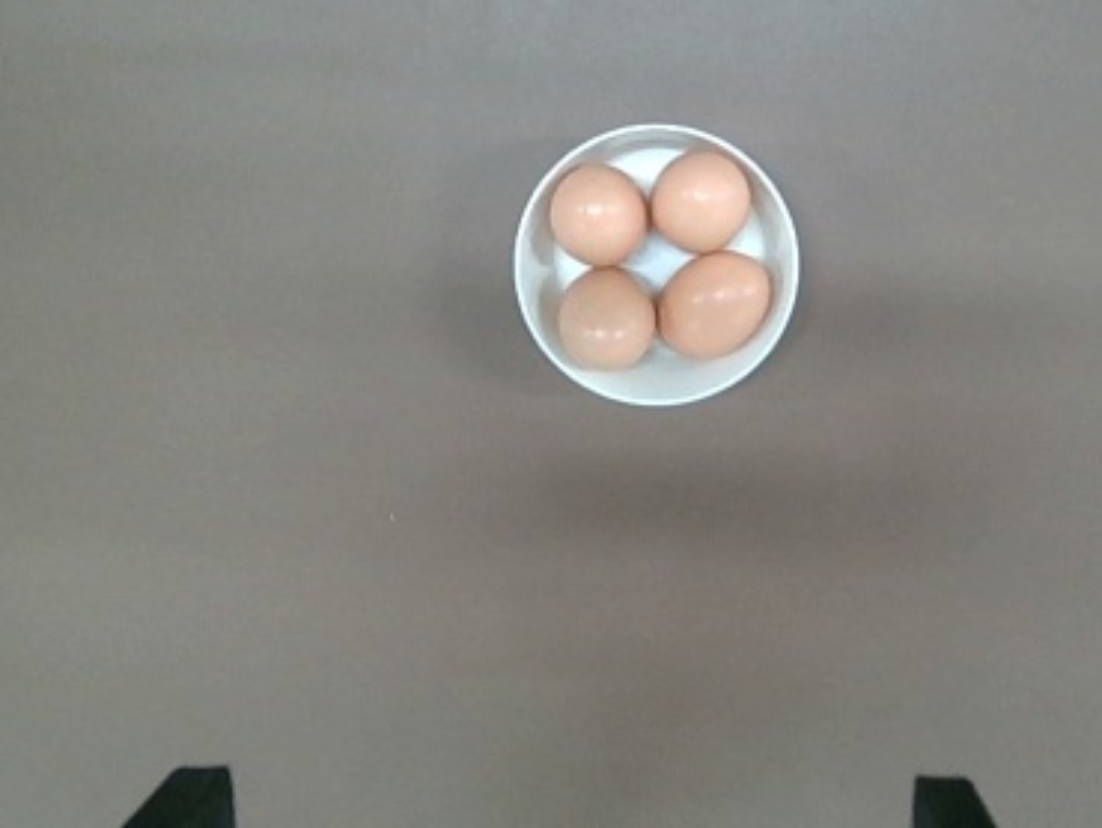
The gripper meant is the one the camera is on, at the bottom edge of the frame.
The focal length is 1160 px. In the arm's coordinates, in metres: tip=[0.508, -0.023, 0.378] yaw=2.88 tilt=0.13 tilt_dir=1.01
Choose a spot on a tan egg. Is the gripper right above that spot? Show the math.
Tan egg: at (716, 302)
Going straight down, the gripper lands at: (655, 331)
Offset right in the image ≈ 0.026 m
Offset up in the image ≈ 0.012 m
Image right, in the arm's axes = (cos(yaw), sin(yaw)) = (cos(2.88), sin(2.88)) = (-0.966, 0.259)
Image up, in the arm's axes = (-sin(yaw), cos(yaw)) = (-0.259, -0.966)
Move = offset right × image right + offset up × image up = 0.026 × (-0.966, 0.259) + 0.012 × (-0.259, -0.966) = (-0.028, -0.005) m
Goal = tip + move = (0.508, -0.023) + (-0.028, -0.005) = (0.480, -0.028) m
Distance to move = √((-0.028)² + (-0.005)²) = 0.028 m
Lined up (within 0.02 m)? 0.028 ≥ 0.02, so no
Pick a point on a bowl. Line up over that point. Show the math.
Bowl: at (668, 376)
Going straight down, the gripper lands at: (655, 331)
Offset right in the image ≈ 0.005 m
Offset up in the image ≈ -0.022 m
Image right, in the arm's axes = (cos(yaw), sin(yaw)) = (cos(2.88), sin(2.88)) = (-0.966, 0.259)
Image up, in the arm's axes = (-sin(yaw), cos(yaw)) = (-0.259, -0.966)
Move = offset right × image right + offset up × image up = 0.005 × (-0.966, 0.259) + (-0.022) × (-0.259, -0.966) = (0.001, 0.023) m
Goal = tip + move = (0.508, -0.023) + (0.001, 0.023) = (0.509, 0.000) m
Distance to move = √(0.001² + 0.023²) = 0.023 m
Already lined up (within 0.02 m)? 0.023 ≥ 0.02, so no
